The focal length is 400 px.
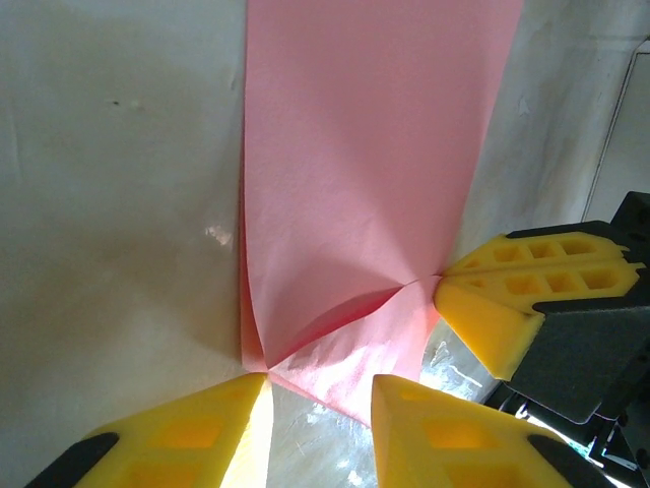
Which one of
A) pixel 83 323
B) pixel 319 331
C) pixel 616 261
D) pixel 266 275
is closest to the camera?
pixel 83 323

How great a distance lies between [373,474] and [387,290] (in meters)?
0.112

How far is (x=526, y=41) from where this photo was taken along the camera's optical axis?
5.47 inches

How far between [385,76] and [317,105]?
0.074 feet

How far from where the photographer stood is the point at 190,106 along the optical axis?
0.064 meters

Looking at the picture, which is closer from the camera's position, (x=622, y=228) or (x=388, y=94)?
(x=388, y=94)

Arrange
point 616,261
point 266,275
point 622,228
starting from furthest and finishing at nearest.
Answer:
point 622,228, point 616,261, point 266,275

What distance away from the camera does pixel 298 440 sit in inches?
5.02

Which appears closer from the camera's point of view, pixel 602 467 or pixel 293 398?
pixel 293 398

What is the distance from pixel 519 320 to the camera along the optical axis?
0.128 m

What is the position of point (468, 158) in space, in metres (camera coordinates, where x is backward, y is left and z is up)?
(-0.140, -0.053, 0.031)

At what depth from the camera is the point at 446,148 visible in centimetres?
12.7

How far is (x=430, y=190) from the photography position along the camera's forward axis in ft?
0.422

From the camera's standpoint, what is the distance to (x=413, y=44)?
0.097 meters

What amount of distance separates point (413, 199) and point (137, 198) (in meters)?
0.084

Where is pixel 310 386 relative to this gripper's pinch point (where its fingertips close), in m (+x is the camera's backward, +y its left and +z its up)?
(-0.024, 0.003, -0.007)

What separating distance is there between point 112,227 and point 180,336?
0.090 feet

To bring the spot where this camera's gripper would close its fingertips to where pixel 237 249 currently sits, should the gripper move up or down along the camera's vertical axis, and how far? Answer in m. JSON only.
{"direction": "up", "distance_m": 0.034}

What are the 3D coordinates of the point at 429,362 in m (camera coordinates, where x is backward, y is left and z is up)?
(-0.188, -0.052, -0.054)

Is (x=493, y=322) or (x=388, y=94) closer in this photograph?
(x=388, y=94)

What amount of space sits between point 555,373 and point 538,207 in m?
0.120

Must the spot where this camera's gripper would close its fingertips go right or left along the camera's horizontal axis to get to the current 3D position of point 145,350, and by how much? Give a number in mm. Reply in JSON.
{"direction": "left", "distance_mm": 33}

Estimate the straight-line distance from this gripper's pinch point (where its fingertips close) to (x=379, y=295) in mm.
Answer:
44

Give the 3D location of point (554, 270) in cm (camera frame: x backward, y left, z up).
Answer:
(-13.9, -8.3, -0.8)

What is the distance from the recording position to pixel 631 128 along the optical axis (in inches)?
10.58

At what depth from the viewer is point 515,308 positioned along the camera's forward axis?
0.129 metres

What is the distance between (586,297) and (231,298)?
0.111 m
